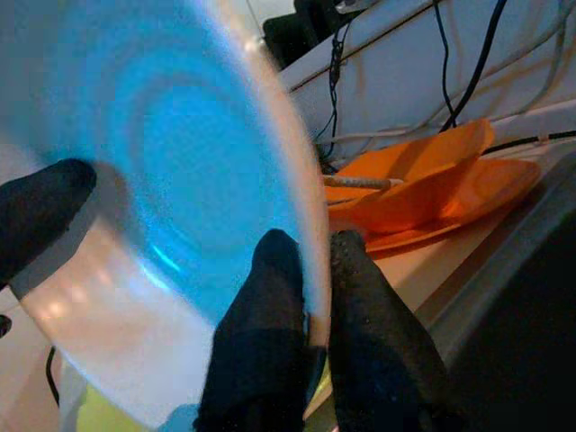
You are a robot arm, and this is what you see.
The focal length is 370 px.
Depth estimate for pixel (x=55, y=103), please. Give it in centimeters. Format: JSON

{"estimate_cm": 12.5}

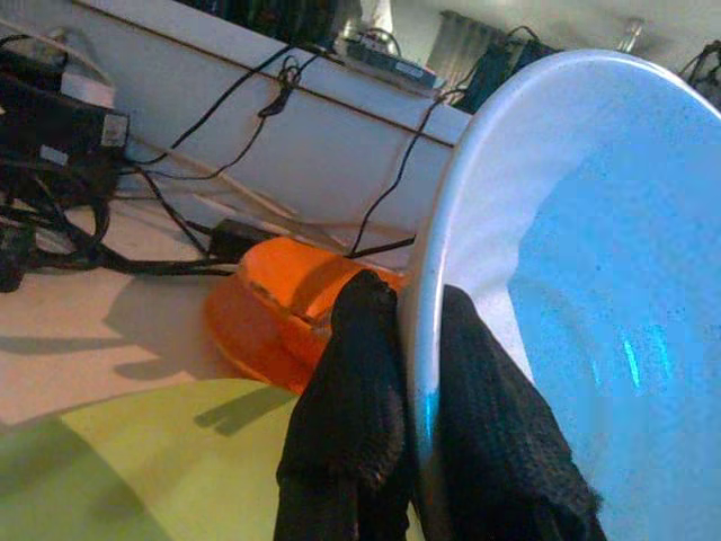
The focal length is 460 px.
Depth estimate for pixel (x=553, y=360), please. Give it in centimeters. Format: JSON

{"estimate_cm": 14.8}

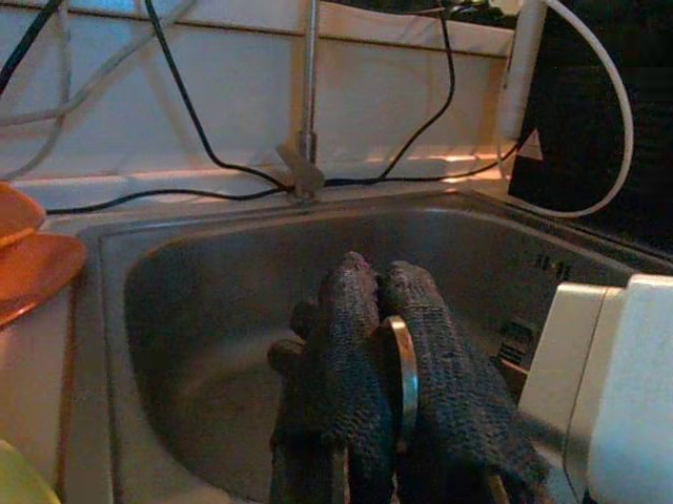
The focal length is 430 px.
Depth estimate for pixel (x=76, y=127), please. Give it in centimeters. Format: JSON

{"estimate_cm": 44.6}

